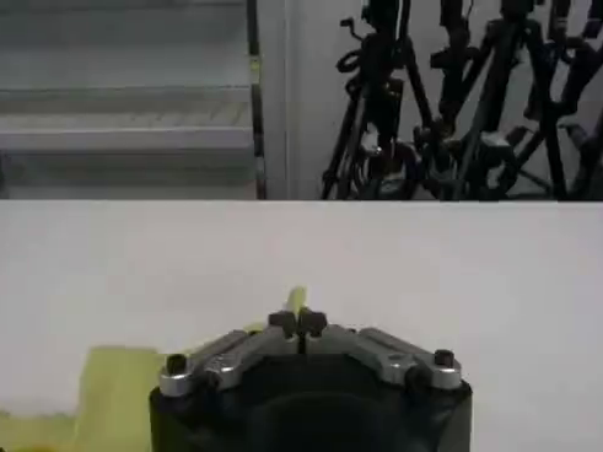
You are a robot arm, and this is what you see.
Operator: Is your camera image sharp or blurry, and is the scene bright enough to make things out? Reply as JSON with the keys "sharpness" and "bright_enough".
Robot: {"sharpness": "somewhat blurry", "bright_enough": true}
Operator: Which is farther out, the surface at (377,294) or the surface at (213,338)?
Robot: surface at (377,294)
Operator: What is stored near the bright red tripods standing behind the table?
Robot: The tripod-like stands behind the table are black, not red, and there are pale shelves to the left of them.
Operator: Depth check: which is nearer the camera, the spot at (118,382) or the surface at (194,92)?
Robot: spot at (118,382)
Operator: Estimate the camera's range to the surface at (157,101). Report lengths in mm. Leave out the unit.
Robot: 1010
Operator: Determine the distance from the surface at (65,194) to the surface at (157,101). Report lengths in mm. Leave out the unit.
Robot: 517
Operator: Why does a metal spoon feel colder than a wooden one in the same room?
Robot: Metal conducts heat away from your hand faster than wood does, so it feels colder even at the same temperature.
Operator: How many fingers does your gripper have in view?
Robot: My gripper has two fingers in view.
